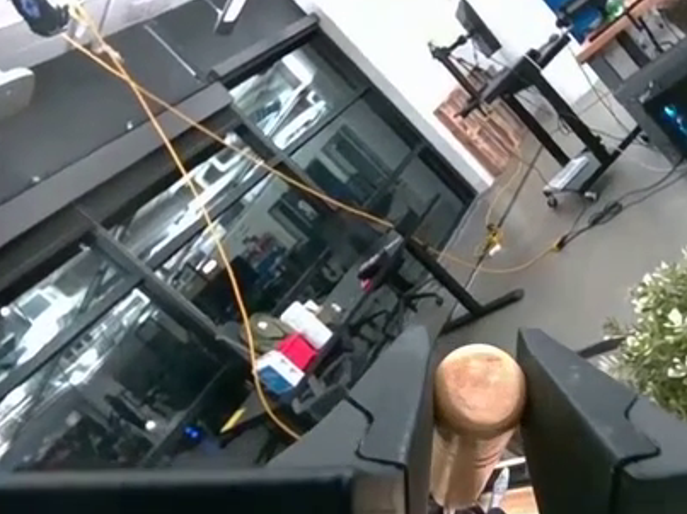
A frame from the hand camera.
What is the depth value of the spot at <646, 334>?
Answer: 31.8 centimetres
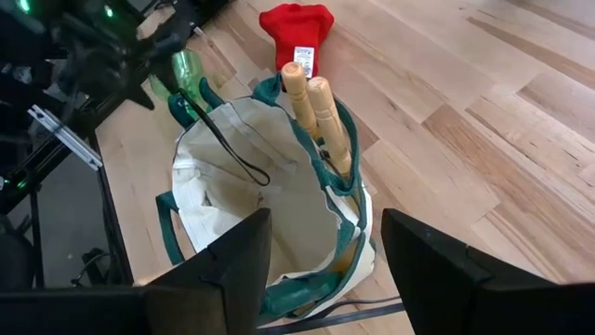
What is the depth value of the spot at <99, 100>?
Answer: 64.4 centimetres
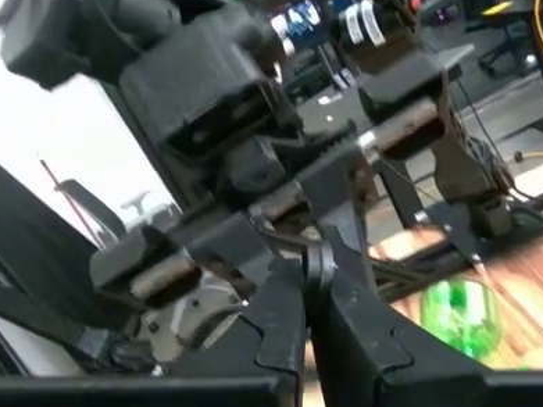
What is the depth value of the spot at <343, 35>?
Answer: 48.3 centimetres
